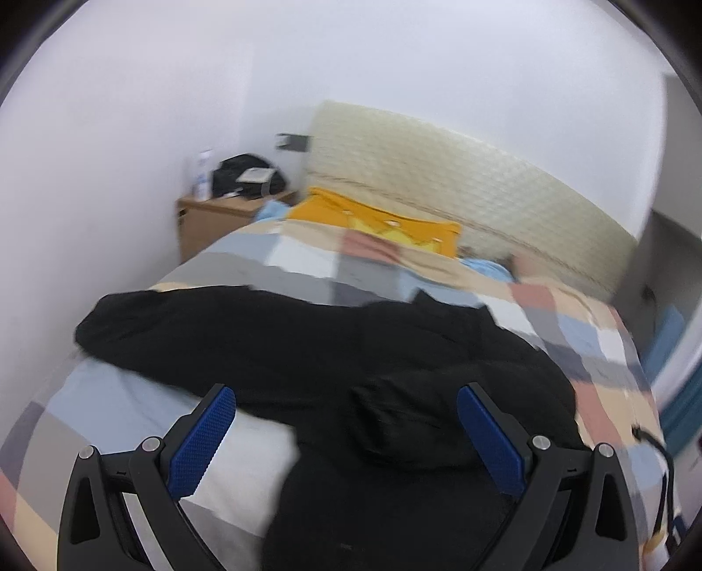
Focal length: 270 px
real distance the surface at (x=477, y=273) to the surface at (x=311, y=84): 1095 millimetres
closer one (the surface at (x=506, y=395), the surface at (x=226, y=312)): the surface at (x=506, y=395)
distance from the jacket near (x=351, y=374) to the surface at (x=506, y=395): 230 millimetres
